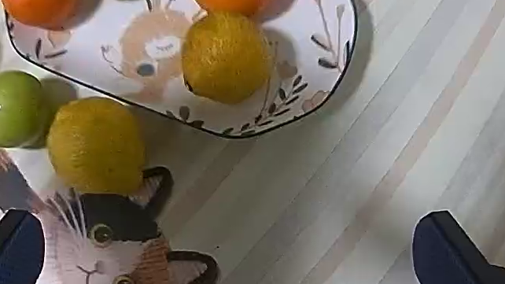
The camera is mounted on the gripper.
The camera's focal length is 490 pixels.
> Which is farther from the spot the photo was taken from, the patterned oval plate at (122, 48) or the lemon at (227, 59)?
the patterned oval plate
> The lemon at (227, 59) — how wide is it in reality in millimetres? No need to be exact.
around 56 millimeters
